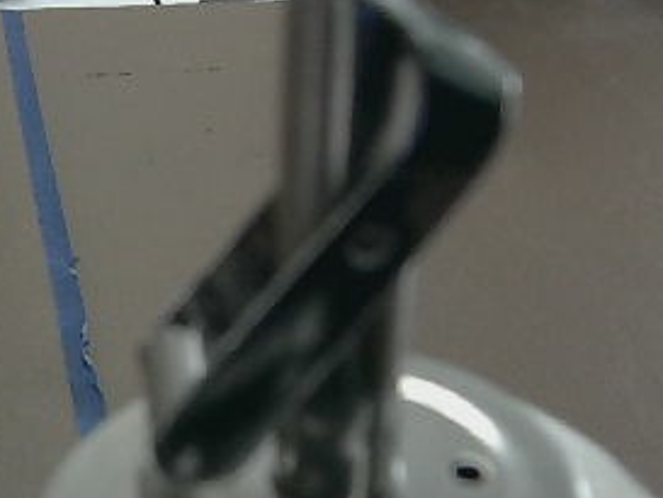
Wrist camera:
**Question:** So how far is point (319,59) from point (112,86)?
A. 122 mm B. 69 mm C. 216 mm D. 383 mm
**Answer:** D.

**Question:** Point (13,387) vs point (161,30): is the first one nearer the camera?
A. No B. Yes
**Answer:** B.

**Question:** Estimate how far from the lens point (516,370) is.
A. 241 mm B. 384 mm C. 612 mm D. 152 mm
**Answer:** B.

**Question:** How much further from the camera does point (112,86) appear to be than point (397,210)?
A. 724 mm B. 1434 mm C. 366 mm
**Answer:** C.

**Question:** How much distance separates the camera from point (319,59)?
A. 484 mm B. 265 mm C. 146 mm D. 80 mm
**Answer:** C.

